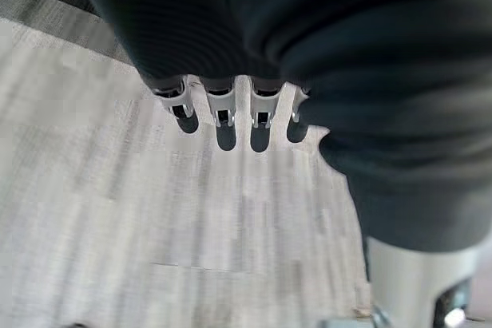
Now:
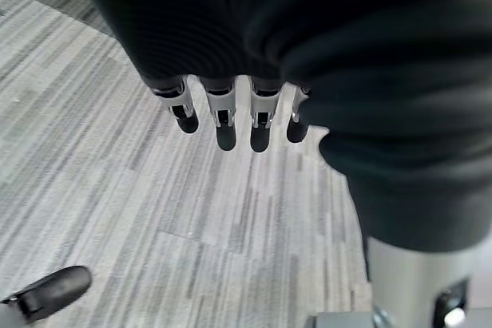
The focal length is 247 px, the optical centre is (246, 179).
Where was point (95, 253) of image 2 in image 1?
[88, 304]
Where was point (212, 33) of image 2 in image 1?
on the gripper
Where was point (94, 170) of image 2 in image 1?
[72, 209]
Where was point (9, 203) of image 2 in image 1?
out of view
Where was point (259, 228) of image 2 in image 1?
[259, 240]
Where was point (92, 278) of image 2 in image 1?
out of view
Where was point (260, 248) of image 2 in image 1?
[263, 261]
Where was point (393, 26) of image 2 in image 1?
on the gripper
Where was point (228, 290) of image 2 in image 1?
[235, 313]
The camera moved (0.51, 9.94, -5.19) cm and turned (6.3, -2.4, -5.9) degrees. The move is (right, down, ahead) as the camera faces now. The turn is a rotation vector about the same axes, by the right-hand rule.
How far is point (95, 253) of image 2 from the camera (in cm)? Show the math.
In image 1: (88, 304)
Lens distortion: small
Corrected for the turn = (88, 304) rotated by (-6.3, 2.4, 5.9) degrees = (80, 319)
Disparity in y = 319 - 253 = 66 px
Pixels from centre = 319 - 179 = 140 px
Depth = (focal length × move down - pixels from centre × move ahead) / disparity = (247 × 9.94 - 140 × (-5.19)) / 66 = (2455.18 - (-726.6)) / 66 = 3181.78 / 66 = 48.2 cm
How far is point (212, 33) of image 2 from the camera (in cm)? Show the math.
In image 1: it moves with the camera, so can't triangulate
Estimated depth ≈ 5.8 cm
